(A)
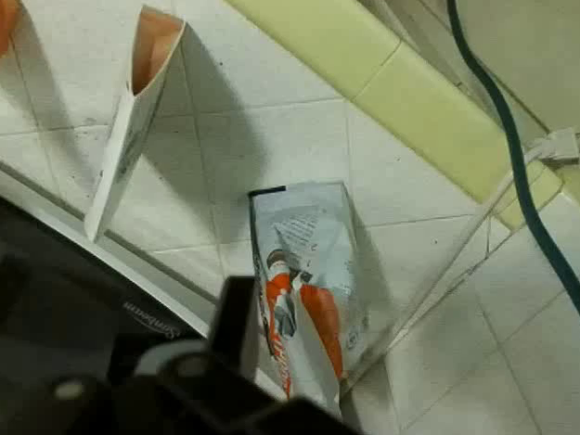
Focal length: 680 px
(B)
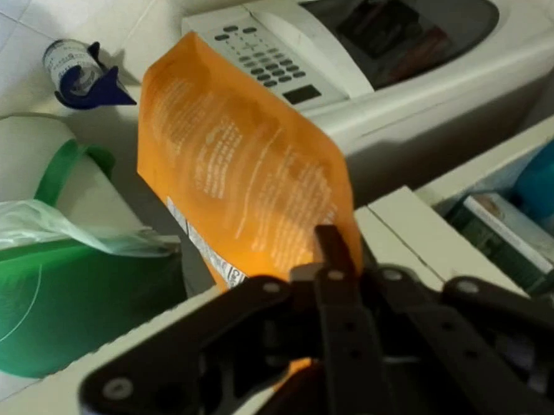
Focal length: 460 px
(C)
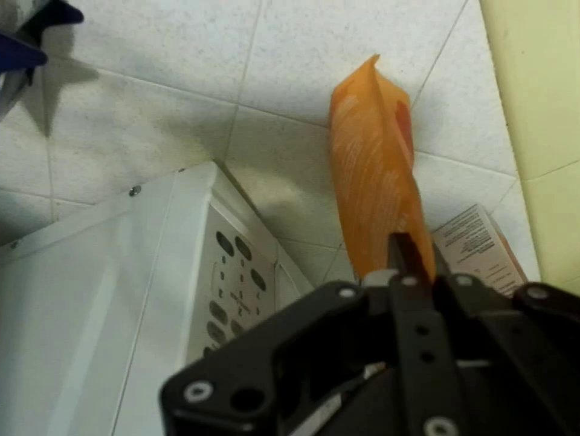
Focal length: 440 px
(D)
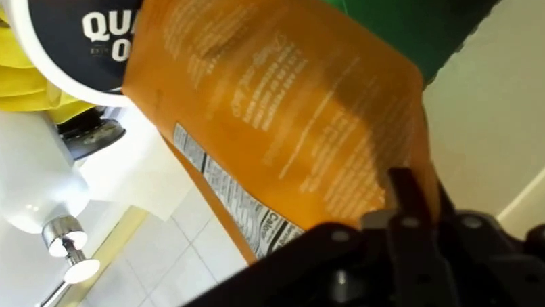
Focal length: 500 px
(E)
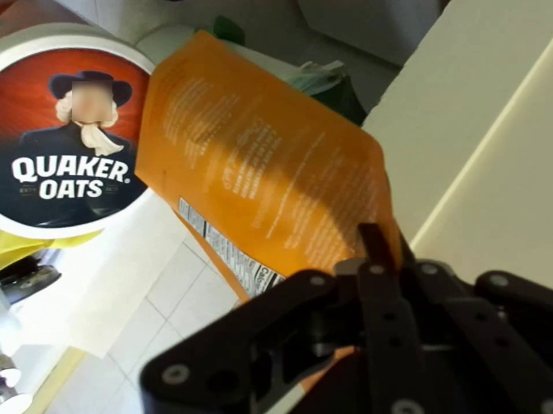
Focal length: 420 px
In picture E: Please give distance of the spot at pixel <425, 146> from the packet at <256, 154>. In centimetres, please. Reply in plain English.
Looks like 11.5 cm.

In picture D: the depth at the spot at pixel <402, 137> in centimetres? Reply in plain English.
I'd estimate 16.8 cm.

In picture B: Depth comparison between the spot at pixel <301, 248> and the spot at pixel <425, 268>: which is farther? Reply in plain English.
The spot at pixel <425, 268>.

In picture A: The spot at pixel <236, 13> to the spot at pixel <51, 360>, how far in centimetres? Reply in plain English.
Roughly 24.6 cm in a straight line.

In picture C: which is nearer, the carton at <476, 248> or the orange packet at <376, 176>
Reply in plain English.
The orange packet is nearer.

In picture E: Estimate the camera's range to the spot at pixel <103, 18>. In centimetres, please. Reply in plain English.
It's about 46.5 cm away.

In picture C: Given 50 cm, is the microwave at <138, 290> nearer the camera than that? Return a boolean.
true

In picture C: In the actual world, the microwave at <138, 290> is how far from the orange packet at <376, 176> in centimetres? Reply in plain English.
About 13.0 cm, straight-line.

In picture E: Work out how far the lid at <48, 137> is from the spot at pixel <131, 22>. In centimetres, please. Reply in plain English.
29.3 cm or so.

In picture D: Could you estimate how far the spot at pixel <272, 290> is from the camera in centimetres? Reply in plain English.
Roughly 10.0 cm from the viewpoint.

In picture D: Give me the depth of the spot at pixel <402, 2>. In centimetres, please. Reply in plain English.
Maybe 38.0 cm.

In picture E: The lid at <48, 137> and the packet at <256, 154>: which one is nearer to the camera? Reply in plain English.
The packet sits closer.

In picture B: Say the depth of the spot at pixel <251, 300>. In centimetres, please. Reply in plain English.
Around 11.3 cm.

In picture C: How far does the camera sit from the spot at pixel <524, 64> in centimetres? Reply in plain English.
Approximately 26.1 cm.

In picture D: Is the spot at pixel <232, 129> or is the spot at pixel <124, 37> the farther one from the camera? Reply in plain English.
The spot at pixel <124, 37>, it's more distant.

